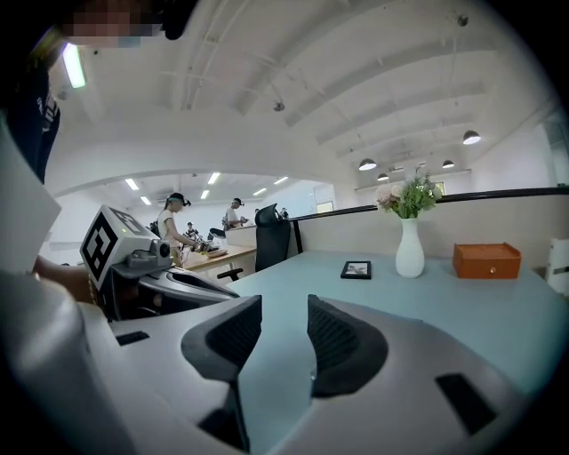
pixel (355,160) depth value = 471.5 centimeters
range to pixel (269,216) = 102.9 centimeters
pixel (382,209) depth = 42.6 centimeters
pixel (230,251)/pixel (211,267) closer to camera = pixel (211,267)
